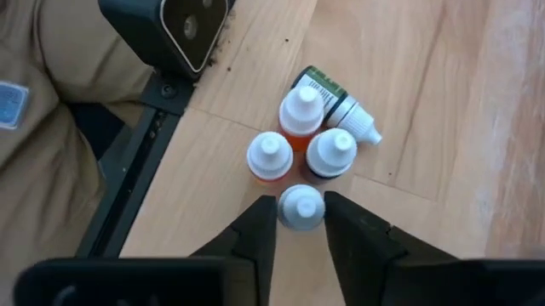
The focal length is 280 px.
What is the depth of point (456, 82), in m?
0.146
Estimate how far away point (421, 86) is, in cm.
14.6
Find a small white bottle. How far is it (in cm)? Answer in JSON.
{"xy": [301, 205], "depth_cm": 9.2}
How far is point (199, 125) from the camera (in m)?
0.140
